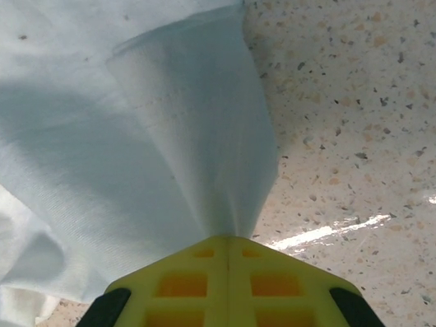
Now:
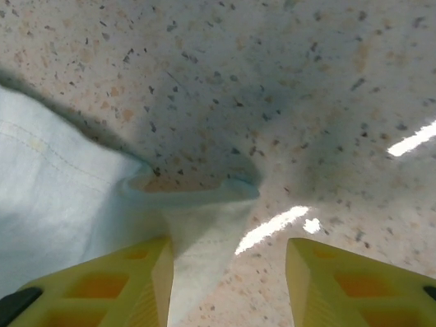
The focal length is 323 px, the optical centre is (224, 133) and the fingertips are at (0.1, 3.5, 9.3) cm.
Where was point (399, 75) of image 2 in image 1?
out of view
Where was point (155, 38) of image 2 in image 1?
out of view
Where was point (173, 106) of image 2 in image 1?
[431, 43]
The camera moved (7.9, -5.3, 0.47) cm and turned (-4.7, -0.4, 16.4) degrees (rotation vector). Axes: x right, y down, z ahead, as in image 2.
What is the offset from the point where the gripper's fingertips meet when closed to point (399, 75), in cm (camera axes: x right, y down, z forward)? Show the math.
In image 1: out of view, so can't triangulate
Estimated depth ~ 8.8 cm
Right of the camera = (x - centre x) * depth / focal length = (399 - 224) * 8.8 / 323 = 4.8 cm
Down from the camera = (y - centre y) * depth / focal length = (75 - 133) * 8.8 / 323 = -1.6 cm
From the fingertips = (right, down, depth) - fingertips = (4.8, -1.6, 8.8) - (0.1, 3.5, 9.3) = (4.7, -5.1, -0.5) cm
Between the fingers? no
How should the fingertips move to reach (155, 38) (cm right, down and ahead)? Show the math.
In image 1: out of view, so can't triangulate
Estimated depth ~ 10.0 cm
Right of the camera = (x - centre x) * depth / focal length = (155 - 224) * 10.0 / 323 = -2.1 cm
Down from the camera = (y - centre y) * depth / focal length = (38 - 133) * 10.0 / 323 = -2.9 cm
From the fingertips = (right, down, depth) - fingertips = (-2.1, -2.9, 10.0) - (0.1, 3.5, 9.3) = (-2.2, -6.4, 0.7) cm
Between the fingers? no
